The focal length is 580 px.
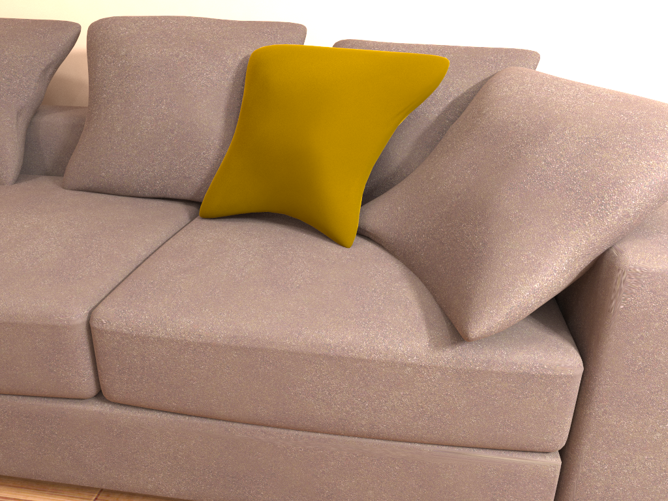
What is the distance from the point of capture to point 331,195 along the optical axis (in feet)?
4.85

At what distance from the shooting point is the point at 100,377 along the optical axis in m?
1.28

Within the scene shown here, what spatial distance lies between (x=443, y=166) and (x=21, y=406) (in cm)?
114

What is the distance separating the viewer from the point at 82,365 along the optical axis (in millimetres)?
1274

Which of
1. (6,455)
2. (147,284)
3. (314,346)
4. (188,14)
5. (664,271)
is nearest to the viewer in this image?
(664,271)

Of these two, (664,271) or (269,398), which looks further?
(269,398)

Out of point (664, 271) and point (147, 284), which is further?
point (147, 284)

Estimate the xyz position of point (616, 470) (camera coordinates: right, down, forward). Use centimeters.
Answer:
(57, 45, 118)

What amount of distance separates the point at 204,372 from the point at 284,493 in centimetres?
36

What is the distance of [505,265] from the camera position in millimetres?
1087

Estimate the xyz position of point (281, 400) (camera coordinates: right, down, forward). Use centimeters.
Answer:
(-11, 32, 121)

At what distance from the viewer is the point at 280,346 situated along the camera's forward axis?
1.17m

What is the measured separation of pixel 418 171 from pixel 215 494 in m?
0.93

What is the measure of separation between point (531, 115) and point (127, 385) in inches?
41.9

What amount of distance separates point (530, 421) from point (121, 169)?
1.41 m

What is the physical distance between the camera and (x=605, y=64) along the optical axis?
2.21 m

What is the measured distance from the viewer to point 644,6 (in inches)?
83.3

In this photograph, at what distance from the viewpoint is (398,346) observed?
1.14 m

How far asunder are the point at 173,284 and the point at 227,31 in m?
0.97

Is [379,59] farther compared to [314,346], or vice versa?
[379,59]

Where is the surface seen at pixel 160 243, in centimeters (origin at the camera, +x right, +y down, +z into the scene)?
(-48, -2, 160)

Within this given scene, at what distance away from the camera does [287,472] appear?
130cm

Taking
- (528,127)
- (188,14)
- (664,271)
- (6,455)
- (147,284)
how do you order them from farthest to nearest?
(188,14)
(6,455)
(147,284)
(528,127)
(664,271)
